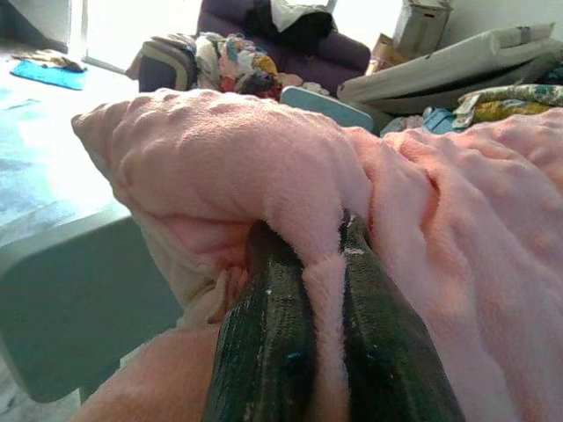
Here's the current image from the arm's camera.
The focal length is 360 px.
Prompt: Less than 0.2 m between the lens and the surface at (x=496, y=368)?
A) No
B) Yes
Response: B

Prompt: Not the pixel distance, the real one: how far is the surface at (x=188, y=316) from the surface at (x=532, y=38)?
A) 1.30 m
B) 0.86 m
Response: A

Prompt: Nearer to camera: the surface at (x=446, y=170), or the surface at (x=535, y=345)?
A) the surface at (x=446, y=170)
B) the surface at (x=535, y=345)
Response: B

Prompt: The surface at (x=420, y=301) — depth?
A) 0.05 m
B) 0.09 m
Response: B

Prompt: What's the distance to the surface at (x=532, y=38) from the camera position?
A) 1.03 m
B) 0.58 m
Response: A

Prompt: Tell me how far into the scene the surface at (x=188, y=316) sits, measured from the camera.
A) 0.12 m
B) 0.08 m
Response: A

